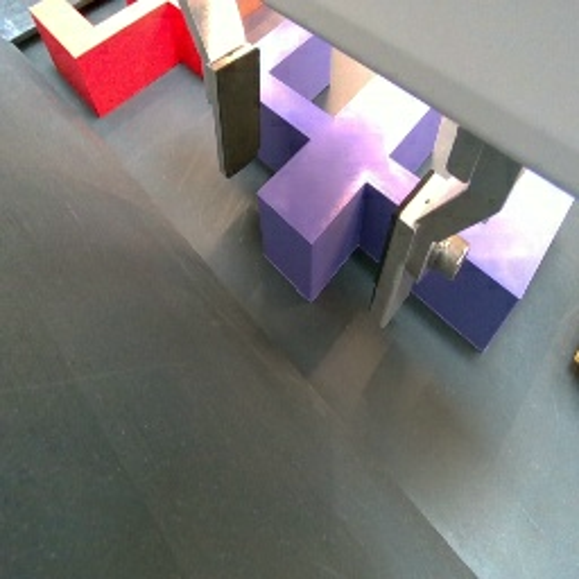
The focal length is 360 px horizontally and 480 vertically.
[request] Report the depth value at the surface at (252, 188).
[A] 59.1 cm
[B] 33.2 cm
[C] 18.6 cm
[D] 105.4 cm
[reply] C
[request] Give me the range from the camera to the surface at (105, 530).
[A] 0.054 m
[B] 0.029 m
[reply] A
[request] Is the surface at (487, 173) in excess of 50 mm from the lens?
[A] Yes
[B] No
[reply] A
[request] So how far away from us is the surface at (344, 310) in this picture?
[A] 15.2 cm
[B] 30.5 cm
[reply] A
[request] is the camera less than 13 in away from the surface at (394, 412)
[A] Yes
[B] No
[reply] A
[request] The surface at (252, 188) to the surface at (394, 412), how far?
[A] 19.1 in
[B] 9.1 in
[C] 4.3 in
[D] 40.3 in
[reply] C
